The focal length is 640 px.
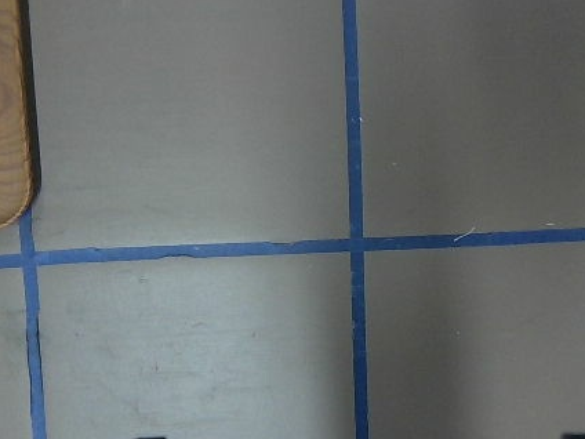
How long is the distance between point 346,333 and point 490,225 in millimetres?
134

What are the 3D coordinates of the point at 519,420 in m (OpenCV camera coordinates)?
(0.173, 0.154, 0.483)

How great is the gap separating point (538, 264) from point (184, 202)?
0.881 ft

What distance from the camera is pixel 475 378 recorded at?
48.1 cm

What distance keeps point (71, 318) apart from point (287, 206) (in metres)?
0.181

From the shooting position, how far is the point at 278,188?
0.472 meters

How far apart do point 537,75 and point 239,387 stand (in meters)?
0.321

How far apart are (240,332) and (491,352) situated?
7.49 inches

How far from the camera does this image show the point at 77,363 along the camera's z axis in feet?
1.580

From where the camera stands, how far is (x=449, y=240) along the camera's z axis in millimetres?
473

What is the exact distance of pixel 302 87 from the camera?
1.529ft

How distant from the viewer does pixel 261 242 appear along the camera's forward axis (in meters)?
0.475

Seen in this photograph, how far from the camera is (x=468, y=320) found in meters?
0.478

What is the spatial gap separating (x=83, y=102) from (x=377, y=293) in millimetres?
257

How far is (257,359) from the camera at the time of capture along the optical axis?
1.578 ft

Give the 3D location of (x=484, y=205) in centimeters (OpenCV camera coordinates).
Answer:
(14.3, -1.1, 47.1)

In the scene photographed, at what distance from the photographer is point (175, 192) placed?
0.472 meters

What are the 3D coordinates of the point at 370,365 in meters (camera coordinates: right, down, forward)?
(0.059, 0.110, 0.481)
